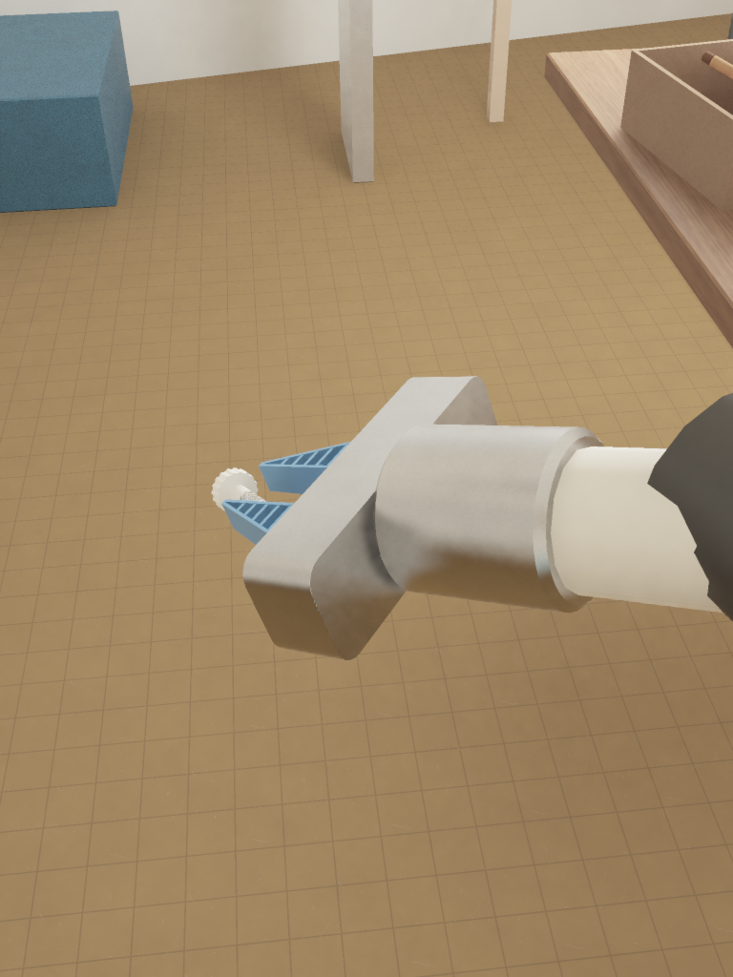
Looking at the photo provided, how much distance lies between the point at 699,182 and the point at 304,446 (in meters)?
0.932

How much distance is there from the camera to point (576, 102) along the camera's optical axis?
1144 mm

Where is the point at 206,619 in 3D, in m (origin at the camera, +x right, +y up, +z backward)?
(-0.220, -0.181, -1.468)

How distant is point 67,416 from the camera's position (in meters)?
1.840

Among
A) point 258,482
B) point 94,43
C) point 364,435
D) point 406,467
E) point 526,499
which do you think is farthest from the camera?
point 94,43

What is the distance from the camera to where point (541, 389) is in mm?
1885

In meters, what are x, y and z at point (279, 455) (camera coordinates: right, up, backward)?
(-0.143, 0.054, -1.748)

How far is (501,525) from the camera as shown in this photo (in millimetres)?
343

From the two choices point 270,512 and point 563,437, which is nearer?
point 563,437

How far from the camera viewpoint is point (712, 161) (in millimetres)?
921

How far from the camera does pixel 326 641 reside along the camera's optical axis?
14.36 inches

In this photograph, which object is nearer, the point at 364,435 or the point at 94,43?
the point at 364,435

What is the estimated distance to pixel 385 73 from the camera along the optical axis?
10.357ft

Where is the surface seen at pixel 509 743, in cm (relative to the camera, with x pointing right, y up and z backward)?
(17.4, -31.2, -130.3)

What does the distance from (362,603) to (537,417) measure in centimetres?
148.5

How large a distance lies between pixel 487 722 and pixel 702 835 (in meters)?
0.279

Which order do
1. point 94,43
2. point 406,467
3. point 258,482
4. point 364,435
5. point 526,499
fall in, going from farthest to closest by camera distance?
point 94,43
point 258,482
point 364,435
point 406,467
point 526,499

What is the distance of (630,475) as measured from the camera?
330 millimetres

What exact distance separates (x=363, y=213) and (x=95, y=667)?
1.393 meters

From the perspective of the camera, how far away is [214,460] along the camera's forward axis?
1.741 metres

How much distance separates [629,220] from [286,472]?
6.976 ft

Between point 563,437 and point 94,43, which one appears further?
point 94,43

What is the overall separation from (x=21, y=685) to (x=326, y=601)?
1132mm
